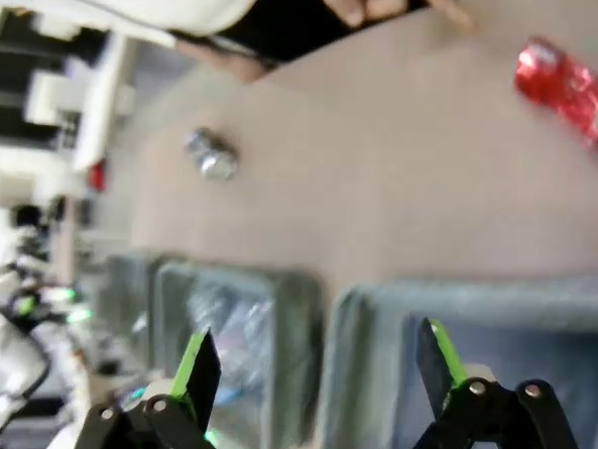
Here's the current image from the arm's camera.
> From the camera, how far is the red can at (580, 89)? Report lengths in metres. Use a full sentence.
In camera coordinates, the red can at (580, 89) has a depth of 0.192 metres.
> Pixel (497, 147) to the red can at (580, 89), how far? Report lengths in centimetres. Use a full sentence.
Taking depth into account, pixel (497, 147) and the red can at (580, 89) are 9.9 centimetres apart.
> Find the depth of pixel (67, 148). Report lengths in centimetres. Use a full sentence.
In camera coordinates, pixel (67, 148) has a depth of 475.9 centimetres.
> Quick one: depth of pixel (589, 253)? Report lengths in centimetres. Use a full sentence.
The range from the camera to pixel (589, 253) is 22.0 centimetres.
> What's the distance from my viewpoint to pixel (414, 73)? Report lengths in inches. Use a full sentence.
Seen from the camera, pixel (414, 73) lies at a depth of 13.7 inches.
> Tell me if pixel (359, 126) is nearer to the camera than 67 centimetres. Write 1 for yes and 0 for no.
1
